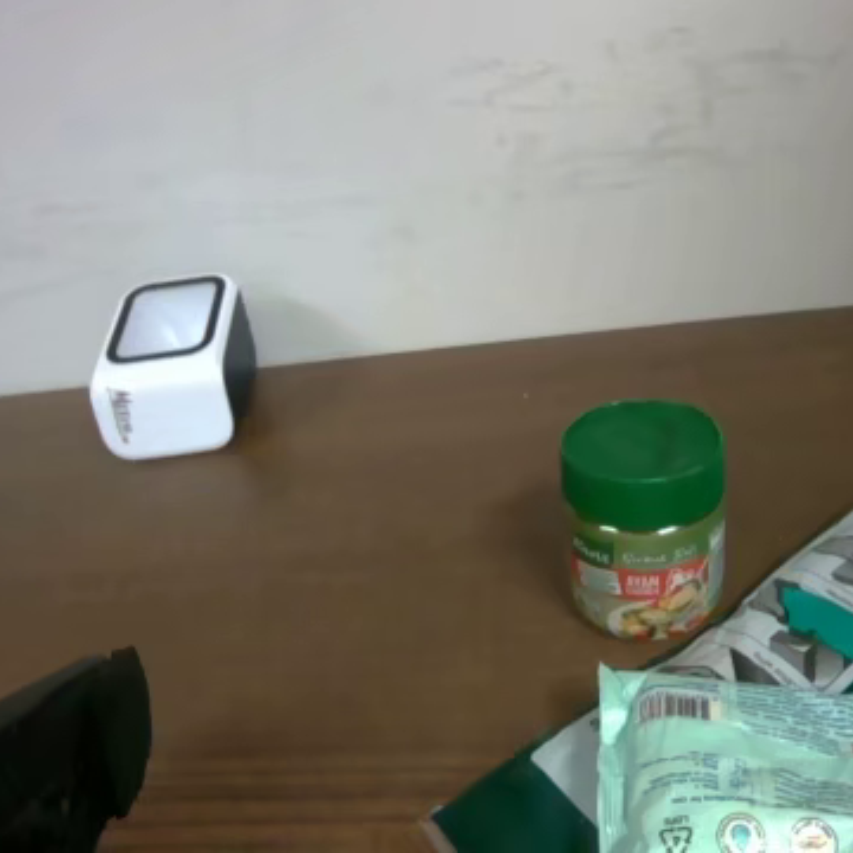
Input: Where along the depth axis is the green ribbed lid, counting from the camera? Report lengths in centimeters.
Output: 30.0 cm.
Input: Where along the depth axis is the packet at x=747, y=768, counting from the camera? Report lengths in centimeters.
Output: 22.3 cm.
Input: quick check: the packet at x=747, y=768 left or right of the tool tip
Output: Right.
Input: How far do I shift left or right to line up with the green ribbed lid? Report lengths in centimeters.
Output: Right 5.2 cm.
